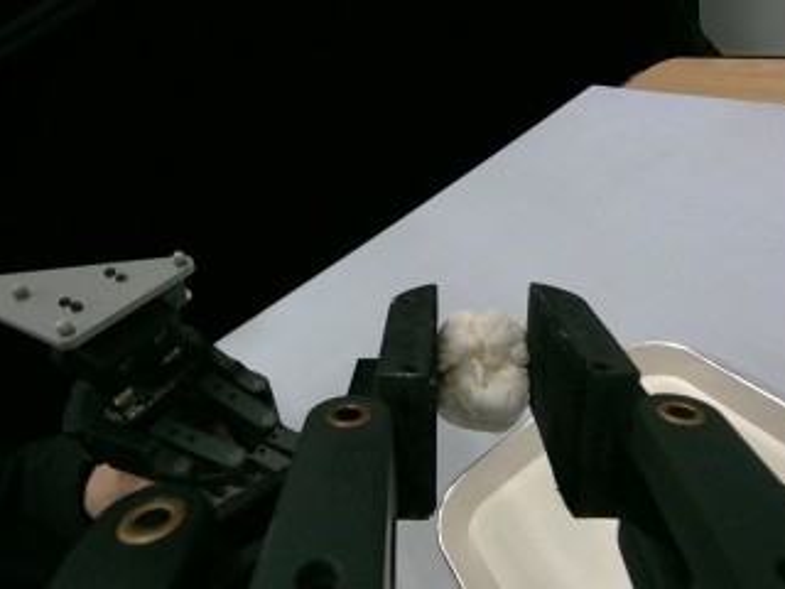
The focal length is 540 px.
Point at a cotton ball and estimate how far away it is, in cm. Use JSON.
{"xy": [484, 354], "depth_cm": 9.1}
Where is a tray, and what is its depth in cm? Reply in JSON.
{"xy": [516, 546], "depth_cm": 23.8}
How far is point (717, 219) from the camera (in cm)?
33.9
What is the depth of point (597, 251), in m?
0.371
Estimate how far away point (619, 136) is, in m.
0.483
